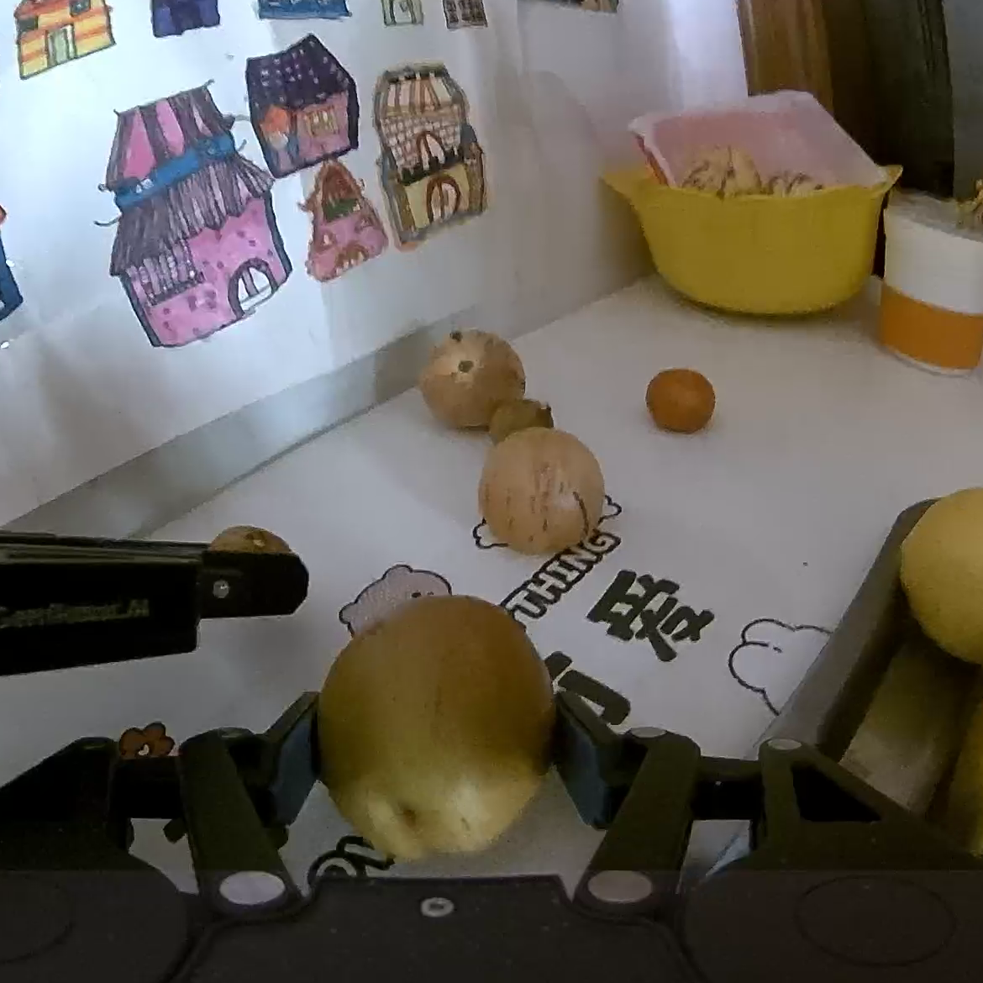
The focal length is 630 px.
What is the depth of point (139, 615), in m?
0.10
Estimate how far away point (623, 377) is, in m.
0.33
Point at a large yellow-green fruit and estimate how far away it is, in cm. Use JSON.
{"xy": [437, 710], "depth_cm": 11.0}
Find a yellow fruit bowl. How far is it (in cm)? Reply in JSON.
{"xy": [749, 254], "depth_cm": 31.6}
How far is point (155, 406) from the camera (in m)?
0.25
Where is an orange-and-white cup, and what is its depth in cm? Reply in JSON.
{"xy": [941, 266], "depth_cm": 24.7}
